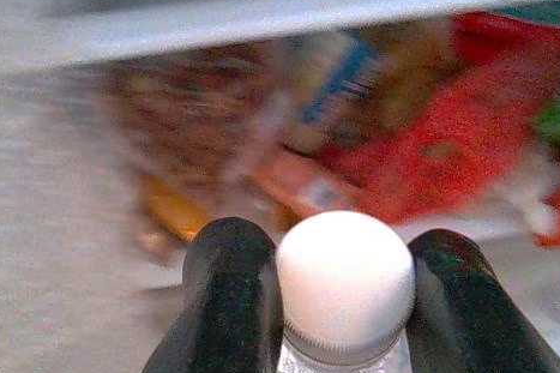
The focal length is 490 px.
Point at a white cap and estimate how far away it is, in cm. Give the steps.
Location: (345, 268)
Endpoints: (338, 212), (357, 364)
Size in the image = √((357 − 338)² + (364 − 212)²) = 153 px
True size ≈ 2.8 cm
Depth = focal length × true size ÷ size in the image = 490 × 2.8 ÷ 153 = 9.0 cm
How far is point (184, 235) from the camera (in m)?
0.381
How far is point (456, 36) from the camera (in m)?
0.386
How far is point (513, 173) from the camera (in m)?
0.373
